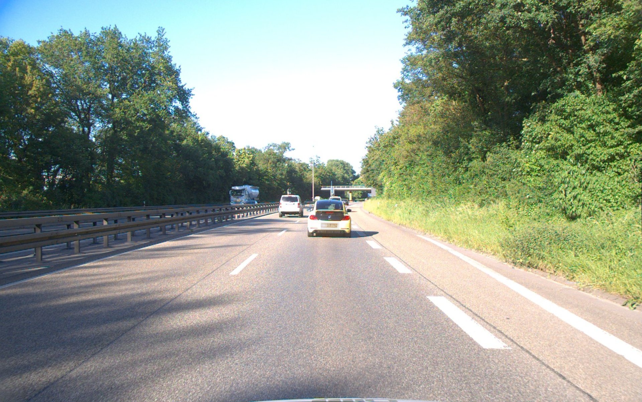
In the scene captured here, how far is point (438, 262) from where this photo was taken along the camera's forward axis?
1357 centimetres

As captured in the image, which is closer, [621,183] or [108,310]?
[108,310]

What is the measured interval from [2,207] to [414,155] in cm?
3204

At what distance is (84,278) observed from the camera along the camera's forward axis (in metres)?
9.92

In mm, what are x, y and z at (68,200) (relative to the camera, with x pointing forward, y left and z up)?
(49338, 23574, -282)

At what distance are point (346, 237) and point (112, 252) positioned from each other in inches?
353

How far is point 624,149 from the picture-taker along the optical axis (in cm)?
1735

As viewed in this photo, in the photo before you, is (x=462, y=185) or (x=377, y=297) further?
(x=462, y=185)

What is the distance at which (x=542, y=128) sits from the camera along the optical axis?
20.2 meters

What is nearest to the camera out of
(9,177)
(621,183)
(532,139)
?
(621,183)

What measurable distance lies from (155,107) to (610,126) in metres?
49.2

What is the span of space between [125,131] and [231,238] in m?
52.0

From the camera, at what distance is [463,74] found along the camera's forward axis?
1098 inches

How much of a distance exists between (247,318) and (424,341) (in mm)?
2325

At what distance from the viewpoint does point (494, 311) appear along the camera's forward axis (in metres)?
7.57

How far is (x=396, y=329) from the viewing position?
643cm

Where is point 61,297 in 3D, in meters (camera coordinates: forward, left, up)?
(8.10, 3.98, -1.42)

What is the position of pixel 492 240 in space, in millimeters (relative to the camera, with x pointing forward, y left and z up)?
(15502, -4755, -1160)

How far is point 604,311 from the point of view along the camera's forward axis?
7.71 meters

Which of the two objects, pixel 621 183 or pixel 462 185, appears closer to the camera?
pixel 621 183

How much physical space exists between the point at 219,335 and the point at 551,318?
170 inches

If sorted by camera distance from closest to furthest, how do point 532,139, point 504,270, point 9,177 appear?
point 504,270 < point 532,139 < point 9,177

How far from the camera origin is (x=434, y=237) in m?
22.7
